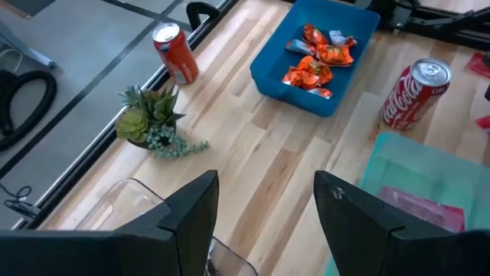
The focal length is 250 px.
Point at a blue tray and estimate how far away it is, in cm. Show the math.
Position in the image: (332, 15)
Edges: (274, 32), (354, 70)
Size in the image = sqrt((354 - 274)^2 + (70 - 32)^2) = 89 px
Physical size ≈ 19.2 cm
Depth = focal length * physical size / size in the image = 250 * 19.2 / 89 = 53.9 cm
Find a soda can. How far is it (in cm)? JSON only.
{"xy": [423, 83], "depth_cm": 35.9}
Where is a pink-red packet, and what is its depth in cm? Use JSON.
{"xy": [445, 215], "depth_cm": 37.8}
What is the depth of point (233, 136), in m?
0.498
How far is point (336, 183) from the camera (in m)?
0.090
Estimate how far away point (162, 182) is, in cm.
47.0
